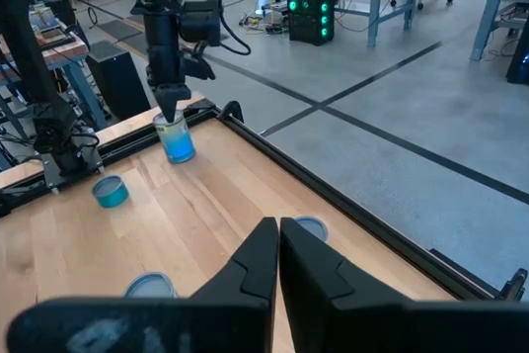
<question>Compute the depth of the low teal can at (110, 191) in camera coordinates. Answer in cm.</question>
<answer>64.4 centimetres</answer>
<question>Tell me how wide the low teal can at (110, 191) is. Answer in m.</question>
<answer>0.060 metres</answer>
